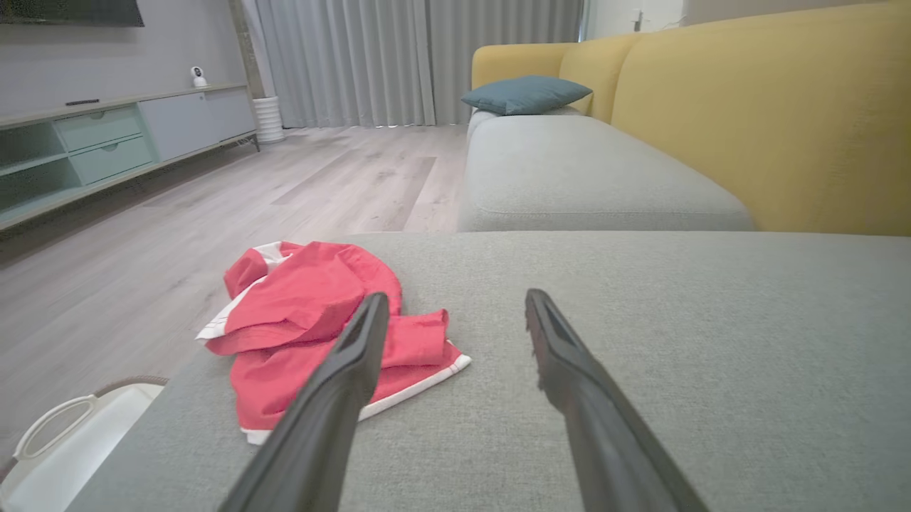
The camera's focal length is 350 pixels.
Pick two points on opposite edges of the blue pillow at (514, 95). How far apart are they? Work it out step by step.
Real size ≈ 65.1 cm
Endpoints: (461, 100), (591, 90)
Apparent size = √((591 − 461)² + (100 − 90)²) = 130 px
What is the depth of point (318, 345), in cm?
26.2
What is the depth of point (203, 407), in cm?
26.1
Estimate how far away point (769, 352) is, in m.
0.26
